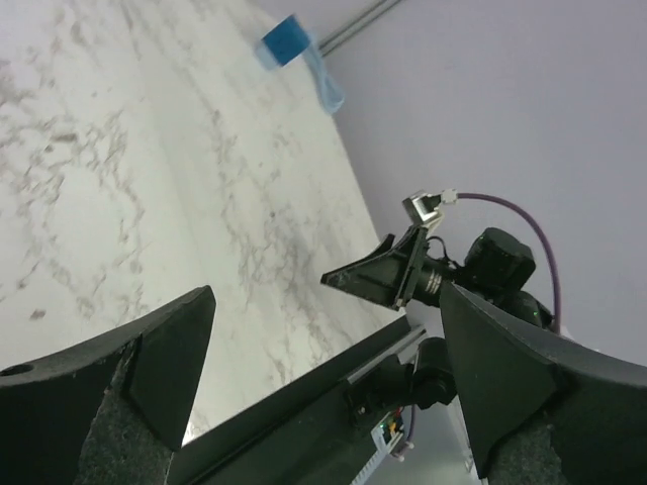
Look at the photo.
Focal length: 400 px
What depth would a depth sensor at the camera report for the spot at x=519, y=281? Reply in plain English.
Its depth is about 46.6 centimeters.
Camera distance of the spot at x=135, y=379? Reply in plain English.
Close to 9.0 centimeters.
Please estimate how far the spot at x=603, y=137 lies from the spot at x=515, y=455. Reply in plain English.
Roughly 82.4 centimeters in a straight line.
The spot at x=367, y=389 — depth? Reply in plain English.
I'd estimate 60.8 centimeters.
How far would I have to move to get from the spot at x=416, y=260 to the spot at x=367, y=389 in a straight line? Reply in plain English.
Around 26.5 centimeters, point to point.
Which sits in front relative to the camera, the spot at x=603, y=137 or the spot at x=150, y=382? Reply in plain English.
The spot at x=150, y=382 is closest.
Estimate depth: the spot at x=515, y=455. Reply in plain English.
The spot at x=515, y=455 sits about 8.9 centimeters away.
Distance of the spot at x=416, y=260 from camera < 20 centimeters?
no
